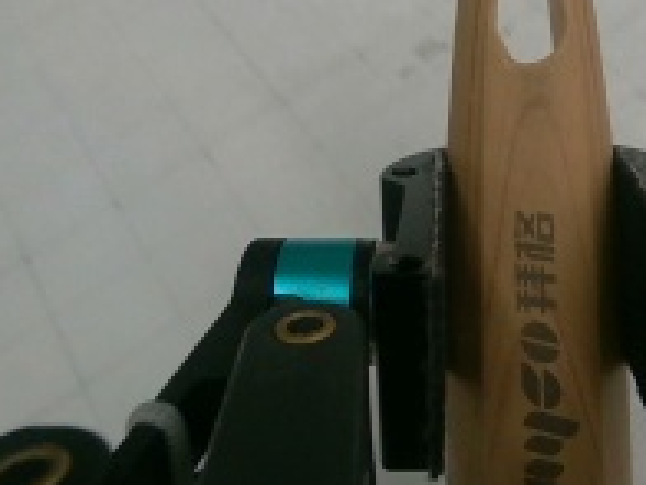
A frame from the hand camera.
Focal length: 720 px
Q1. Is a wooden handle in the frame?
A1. Yep.

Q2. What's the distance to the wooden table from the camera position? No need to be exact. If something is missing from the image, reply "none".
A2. none

